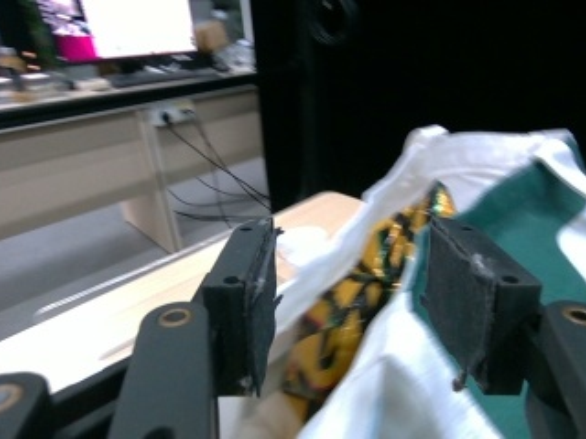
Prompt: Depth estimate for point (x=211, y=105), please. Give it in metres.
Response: 1.700

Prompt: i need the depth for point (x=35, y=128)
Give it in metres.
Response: 1.348

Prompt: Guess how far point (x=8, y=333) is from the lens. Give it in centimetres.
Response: 143.7

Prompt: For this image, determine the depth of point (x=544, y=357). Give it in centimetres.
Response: 6.3

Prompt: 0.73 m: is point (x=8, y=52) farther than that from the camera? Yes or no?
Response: yes

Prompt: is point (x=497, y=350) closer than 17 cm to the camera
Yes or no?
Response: yes

